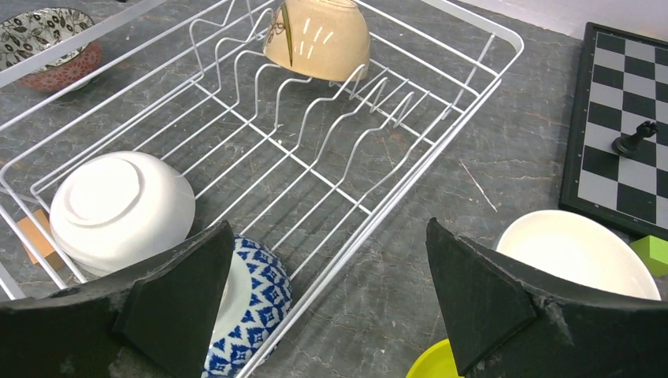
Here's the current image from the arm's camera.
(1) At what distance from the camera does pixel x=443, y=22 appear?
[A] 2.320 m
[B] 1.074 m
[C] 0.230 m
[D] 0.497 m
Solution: D
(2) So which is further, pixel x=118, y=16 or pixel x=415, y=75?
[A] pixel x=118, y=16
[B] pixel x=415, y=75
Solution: B
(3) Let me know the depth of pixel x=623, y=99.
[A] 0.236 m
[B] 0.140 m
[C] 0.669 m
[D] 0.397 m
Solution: D
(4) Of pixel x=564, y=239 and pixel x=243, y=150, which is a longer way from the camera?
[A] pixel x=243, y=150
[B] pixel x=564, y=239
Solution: A
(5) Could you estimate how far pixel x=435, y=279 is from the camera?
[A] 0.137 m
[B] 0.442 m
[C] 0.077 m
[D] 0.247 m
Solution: A
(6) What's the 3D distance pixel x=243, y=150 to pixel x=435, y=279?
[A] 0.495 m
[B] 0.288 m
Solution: B
